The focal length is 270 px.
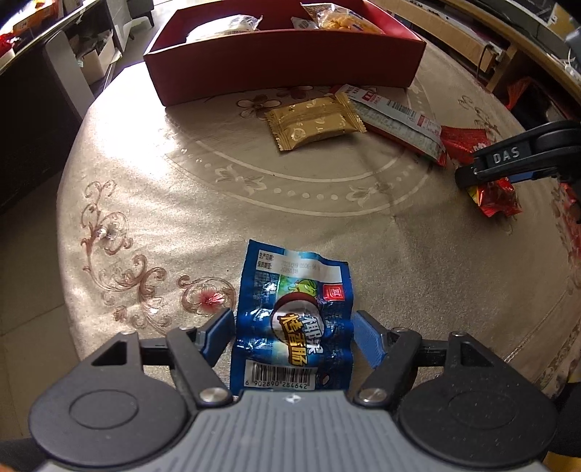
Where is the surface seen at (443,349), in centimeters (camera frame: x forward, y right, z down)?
(8.5, 5.6, 3.6)

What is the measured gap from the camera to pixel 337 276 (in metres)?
0.160

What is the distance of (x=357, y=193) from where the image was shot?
192 millimetres

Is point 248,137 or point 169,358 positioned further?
point 248,137

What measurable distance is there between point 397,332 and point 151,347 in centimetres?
9.6

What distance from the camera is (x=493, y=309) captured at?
0.164m

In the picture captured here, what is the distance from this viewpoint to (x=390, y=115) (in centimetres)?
21.7

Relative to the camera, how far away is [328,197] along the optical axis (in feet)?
0.622

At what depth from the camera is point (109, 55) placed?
538 millimetres

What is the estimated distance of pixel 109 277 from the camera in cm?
15.9

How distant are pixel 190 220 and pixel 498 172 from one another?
0.207 metres

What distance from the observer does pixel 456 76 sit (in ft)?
0.932

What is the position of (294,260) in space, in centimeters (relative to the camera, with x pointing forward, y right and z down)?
(15.6, 0.0, 0.5)

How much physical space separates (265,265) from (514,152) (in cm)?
16.1

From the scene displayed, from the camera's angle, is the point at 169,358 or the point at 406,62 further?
the point at 406,62

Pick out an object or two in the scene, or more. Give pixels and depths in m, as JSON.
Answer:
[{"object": "gold wafer pack", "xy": [314, 122], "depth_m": 0.204}, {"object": "blue sausage packet", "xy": [293, 320], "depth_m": 0.136}, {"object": "red box", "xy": [283, 58], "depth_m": 0.205}, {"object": "tablecloth", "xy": [153, 189], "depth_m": 0.188}]
